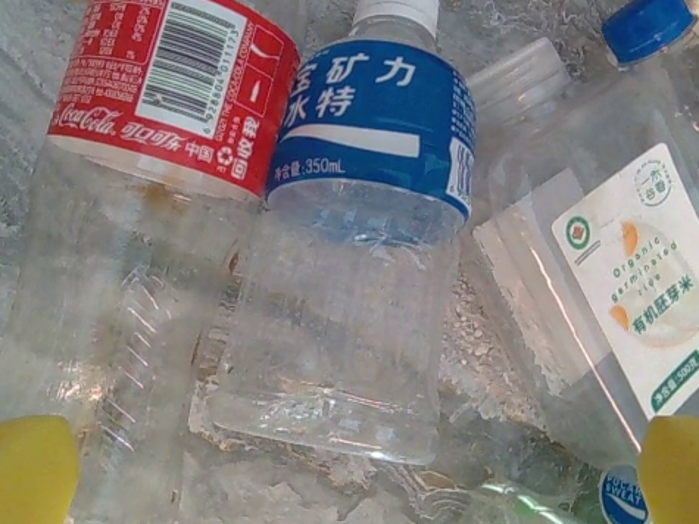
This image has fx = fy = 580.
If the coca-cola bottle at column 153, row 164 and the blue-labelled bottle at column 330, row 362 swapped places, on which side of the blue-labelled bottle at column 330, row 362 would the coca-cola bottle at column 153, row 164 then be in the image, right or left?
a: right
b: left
a
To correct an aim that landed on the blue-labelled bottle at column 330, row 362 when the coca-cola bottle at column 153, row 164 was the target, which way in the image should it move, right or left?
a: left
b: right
a
